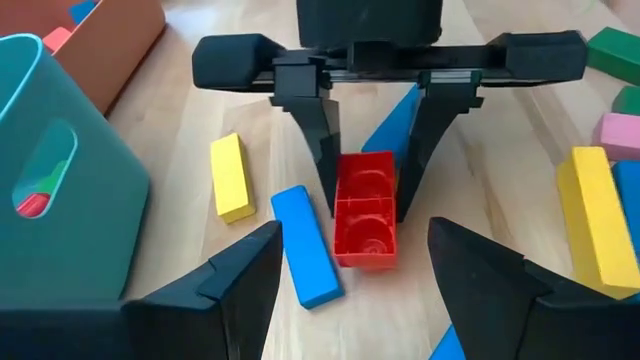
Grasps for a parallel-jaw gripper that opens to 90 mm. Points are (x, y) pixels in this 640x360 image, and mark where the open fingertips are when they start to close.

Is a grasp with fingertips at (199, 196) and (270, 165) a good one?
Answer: Yes

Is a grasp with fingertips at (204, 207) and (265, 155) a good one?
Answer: Yes

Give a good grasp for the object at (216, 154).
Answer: [[207, 189], [262, 168]]

